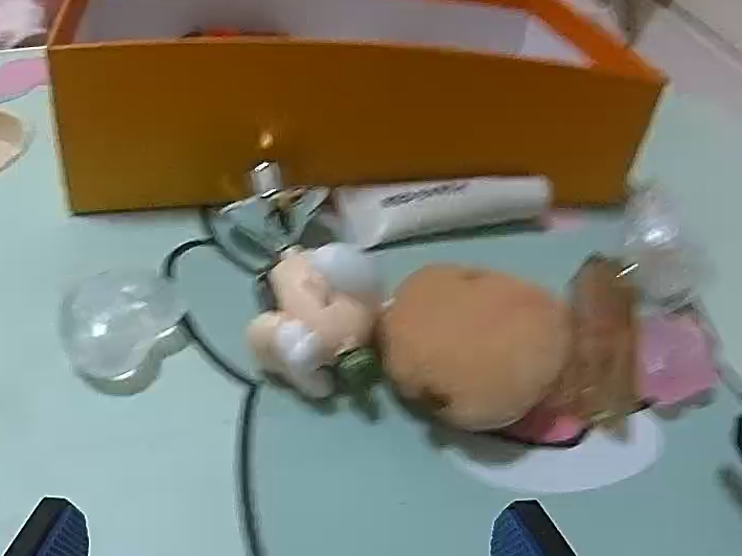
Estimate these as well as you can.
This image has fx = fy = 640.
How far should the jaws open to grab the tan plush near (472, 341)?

0.050 meters

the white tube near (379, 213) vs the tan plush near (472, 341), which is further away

the white tube

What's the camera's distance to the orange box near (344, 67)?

0.199 meters

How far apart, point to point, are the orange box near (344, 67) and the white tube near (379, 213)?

0.055 meters

